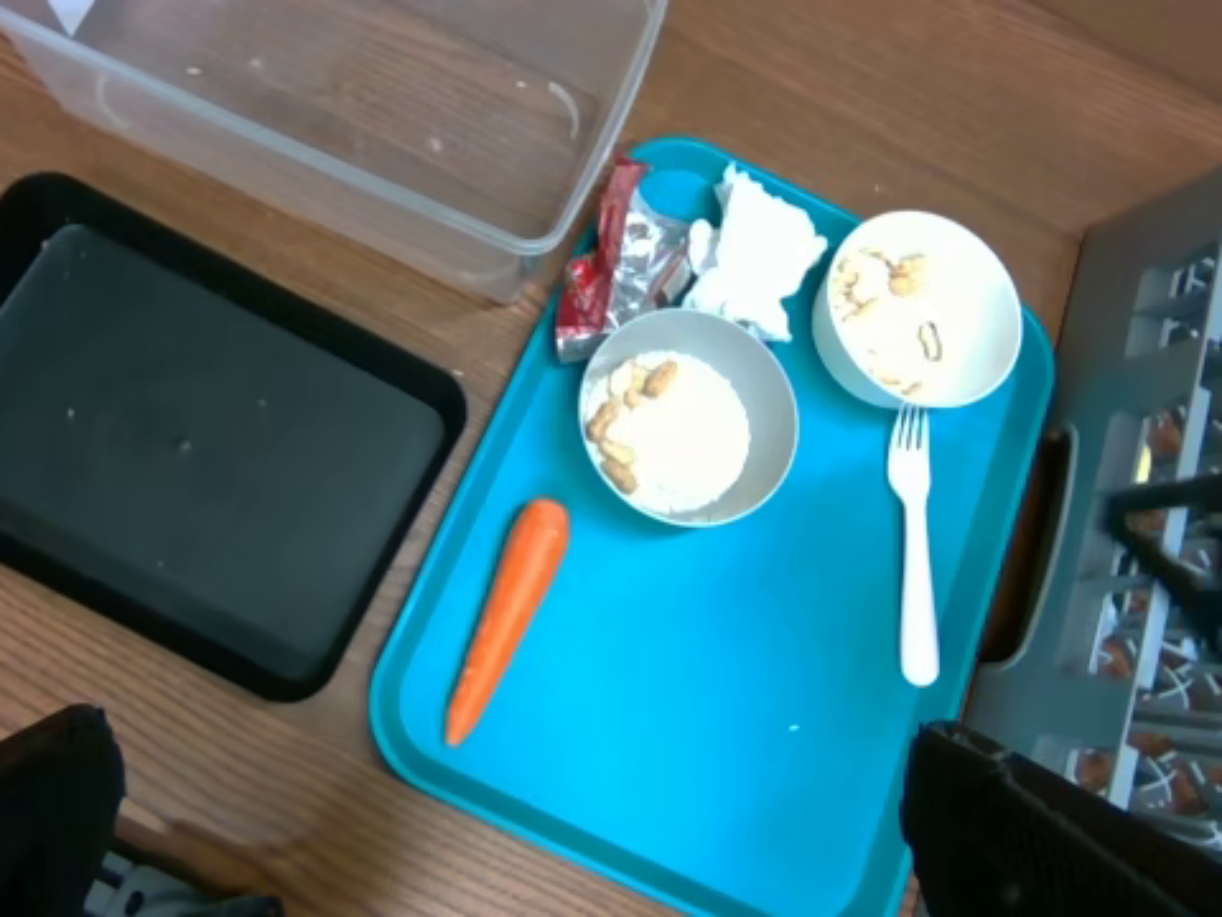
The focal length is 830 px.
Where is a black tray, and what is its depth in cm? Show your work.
Location: (131, 408)
Edge pixels: (61, 593), (232, 262)
Apparent size = √((232 - 61)² + (593 - 262)²) = 373 px
Real size ≈ 19.8 cm
Depth = focal length × real size / apparent size = 830 × 19.8 / 373 = 44.1 cm
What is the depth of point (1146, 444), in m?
0.439
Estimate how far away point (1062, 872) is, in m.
0.069
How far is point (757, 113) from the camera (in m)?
0.540
